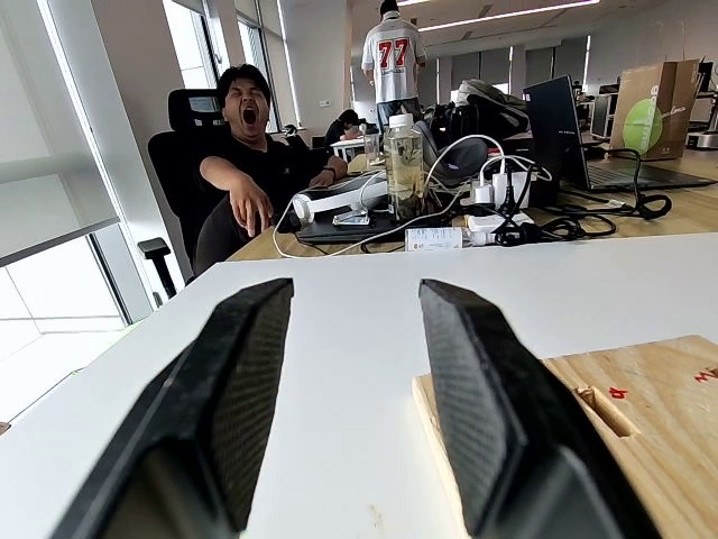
<question>Estimate the true distance between the spot at pixel x=410, y=208 and the spot at pixel x=465, y=353.
A. 0.139 metres
B. 0.286 metres
C. 0.067 metres
D. 0.591 metres</question>
<answer>D.</answer>
<question>Compute the depth of the spot at pixel x=405, y=374 in camera coordinates.
A. 0.148 metres
B. 0.288 metres
C. 0.559 metres</question>
<answer>B.</answer>
<question>How far into the scene is the spot at pixel x=708, y=519, counting from the camera?
A. 0.523 metres
B. 1.012 metres
C. 0.270 metres
D. 0.139 metres</question>
<answer>D.</answer>
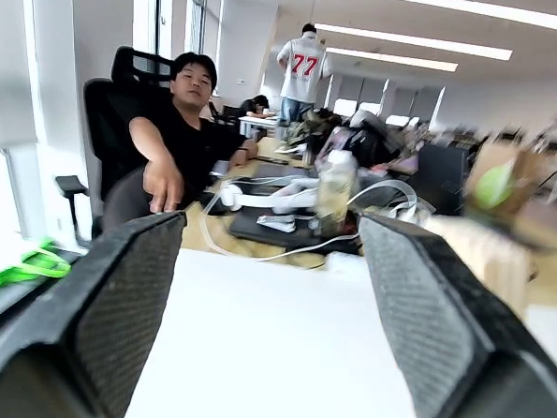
<question>Estimate the true distance between the spot at pixel x=316, y=352 and the spot at pixel x=111, y=317.
A. 0.518 metres
B. 0.777 metres
C. 0.231 metres
D. 0.346 metres</question>
<answer>D.</answer>
<question>Compute the depth of the spot at pixel x=470, y=315 in camera coordinates.
A. 0.052 metres
B. 0.098 metres</question>
<answer>A.</answer>
<question>How far into the scene is the spot at pixel x=256, y=234, counting from the camera?
A. 0.639 metres
B. 0.384 metres</question>
<answer>A.</answer>
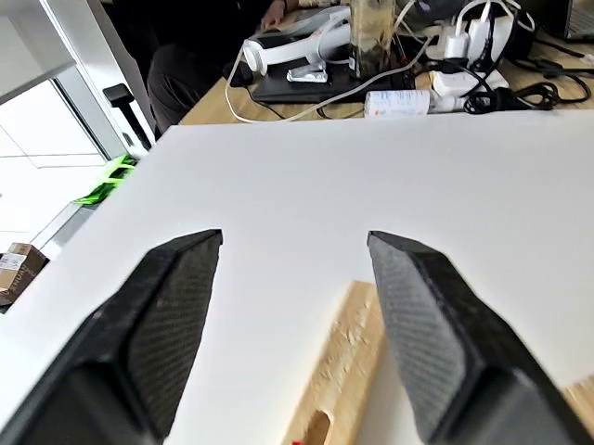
<question>Estimate the true distance between the spot at pixel x=582, y=95 and the spot at pixel x=261, y=116.
A. 0.299 metres
B. 0.556 metres</question>
<answer>B.</answer>
<question>Compute the depth of the spot at pixel x=274, y=276 in camera coordinates.
A. 0.282 metres
B. 0.139 metres</question>
<answer>A.</answer>
<question>How far into the scene is the spot at pixel x=261, y=116, counting from the camera?
A. 0.390 metres
B. 0.576 metres</question>
<answer>B.</answer>
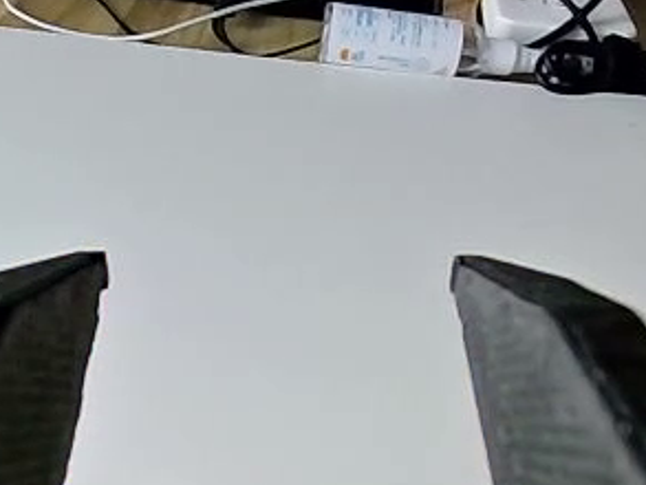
<question>Estimate the true distance between the spot at pixel x=371, y=236 and the spot at pixel x=360, y=386.
A. 0.090 metres
B. 0.175 metres</question>
<answer>A.</answer>
<question>Compute the depth of the spot at pixel x=550, y=340 in camera coordinates.
A. 0.050 metres
B. 0.100 metres
C. 0.071 metres</question>
<answer>C.</answer>
<question>How far into the scene is the spot at pixel x=208, y=131, counting from the camera?
A. 0.172 metres
B. 0.392 metres
C. 0.259 metres
D. 0.113 metres</question>
<answer>B.</answer>
